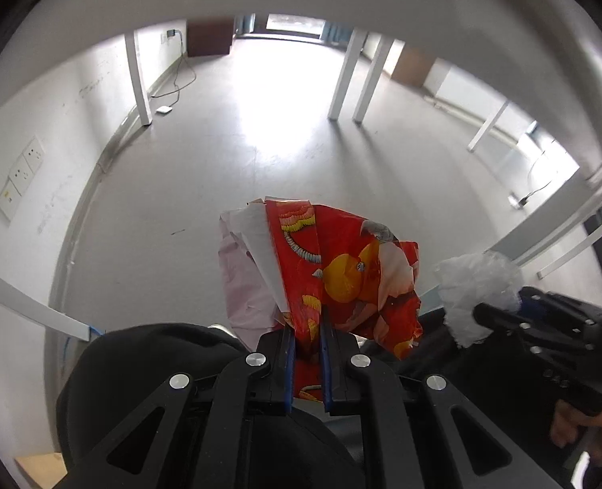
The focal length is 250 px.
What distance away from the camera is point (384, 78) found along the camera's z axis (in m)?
1.890

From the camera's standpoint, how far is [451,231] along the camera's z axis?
94.1 centimetres

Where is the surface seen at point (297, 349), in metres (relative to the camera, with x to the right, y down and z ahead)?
(-0.001, 0.043, 0.095)

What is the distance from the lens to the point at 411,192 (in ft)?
3.332

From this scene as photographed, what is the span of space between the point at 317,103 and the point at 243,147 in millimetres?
629

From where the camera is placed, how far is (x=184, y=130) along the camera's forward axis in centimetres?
100.2

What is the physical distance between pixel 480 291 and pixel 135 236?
888mm

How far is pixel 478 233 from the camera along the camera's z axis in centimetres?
98.0

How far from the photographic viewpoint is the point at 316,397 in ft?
0.344

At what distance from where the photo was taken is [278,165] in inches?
37.51

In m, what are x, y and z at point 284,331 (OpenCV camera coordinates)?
(-0.007, 0.034, 0.093)

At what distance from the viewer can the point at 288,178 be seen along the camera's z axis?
927 millimetres

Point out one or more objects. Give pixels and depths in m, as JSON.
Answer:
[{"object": "crumpled red snack wrapper", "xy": [343, 278], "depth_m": 0.116}]

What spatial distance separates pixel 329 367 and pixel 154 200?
0.915 metres

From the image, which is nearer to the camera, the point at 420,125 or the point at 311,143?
the point at 311,143

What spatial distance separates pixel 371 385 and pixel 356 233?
7.5 centimetres

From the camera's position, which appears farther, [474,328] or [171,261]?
[171,261]

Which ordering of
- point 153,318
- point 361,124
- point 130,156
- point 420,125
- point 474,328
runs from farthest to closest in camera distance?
point 420,125 → point 361,124 → point 130,156 → point 153,318 → point 474,328
